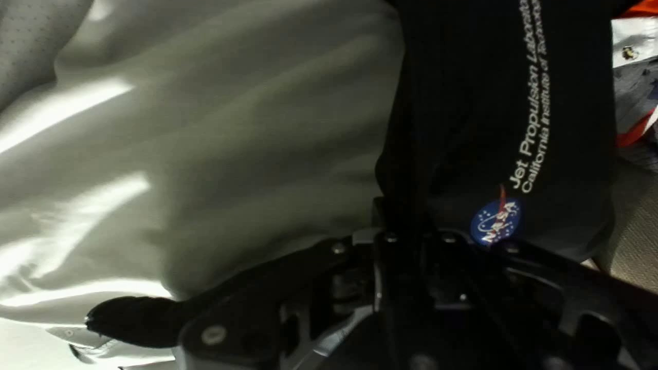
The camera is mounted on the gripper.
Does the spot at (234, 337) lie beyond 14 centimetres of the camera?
No.

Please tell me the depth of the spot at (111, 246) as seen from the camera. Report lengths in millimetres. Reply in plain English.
The distance between the lens and the spot at (111, 246) is 240 millimetres.

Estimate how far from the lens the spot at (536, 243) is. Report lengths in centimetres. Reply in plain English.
The depth of the spot at (536, 243) is 17.6 centimetres.

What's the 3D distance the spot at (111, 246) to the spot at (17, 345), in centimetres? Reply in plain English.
Straight-line distance, the spot at (111, 246) to the spot at (17, 345): 17.8 centimetres.

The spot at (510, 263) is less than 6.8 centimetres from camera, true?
No.

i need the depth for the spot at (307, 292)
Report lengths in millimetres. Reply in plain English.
The z-distance from the camera to the spot at (307, 292) is 103 millimetres.

